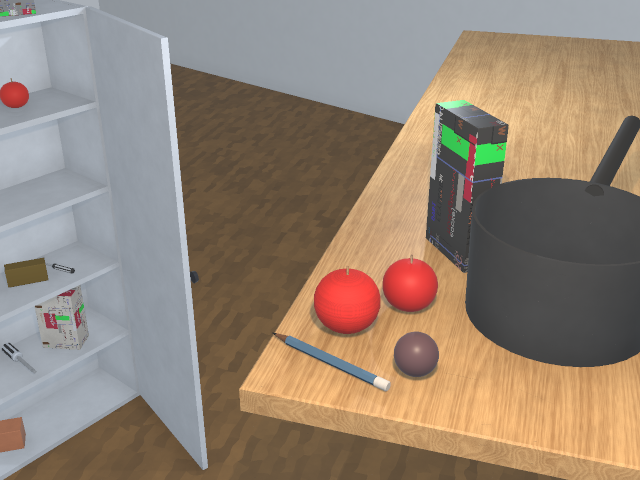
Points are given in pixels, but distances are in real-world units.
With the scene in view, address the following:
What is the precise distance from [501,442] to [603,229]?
322 millimetres

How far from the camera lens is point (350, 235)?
98.5 centimetres

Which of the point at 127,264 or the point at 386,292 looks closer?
the point at 386,292

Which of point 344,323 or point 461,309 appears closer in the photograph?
point 344,323

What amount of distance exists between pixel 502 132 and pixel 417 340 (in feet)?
0.869

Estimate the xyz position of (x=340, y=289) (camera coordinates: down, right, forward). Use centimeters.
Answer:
(4.9, 2.0, 75.8)

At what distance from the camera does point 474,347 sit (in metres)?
0.770

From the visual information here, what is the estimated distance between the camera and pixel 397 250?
950 mm

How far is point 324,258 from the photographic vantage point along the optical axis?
93.2 centimetres

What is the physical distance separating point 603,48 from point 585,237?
113.7cm

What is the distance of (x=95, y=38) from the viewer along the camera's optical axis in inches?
64.08

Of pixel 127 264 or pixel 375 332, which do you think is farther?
pixel 127 264

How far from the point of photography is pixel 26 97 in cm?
166.6

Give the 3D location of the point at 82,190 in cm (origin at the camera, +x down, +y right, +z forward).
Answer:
(-11.6, -55.8, 179.3)

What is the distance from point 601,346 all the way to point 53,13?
130.7 centimetres

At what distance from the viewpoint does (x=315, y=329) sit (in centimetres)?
79.8

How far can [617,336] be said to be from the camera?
2.390 feet
